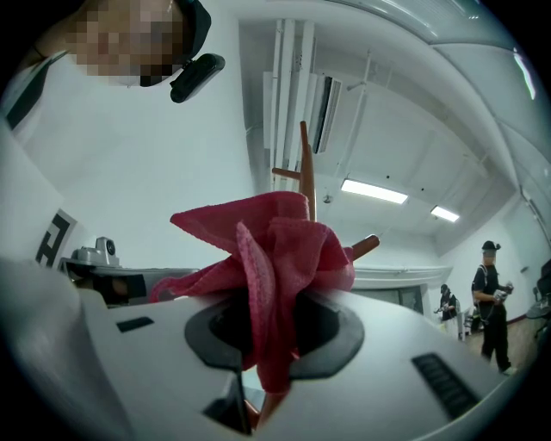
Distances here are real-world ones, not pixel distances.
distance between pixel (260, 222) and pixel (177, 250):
0.77 meters
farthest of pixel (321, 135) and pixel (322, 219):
pixel (322, 219)
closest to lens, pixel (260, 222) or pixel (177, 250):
pixel (260, 222)
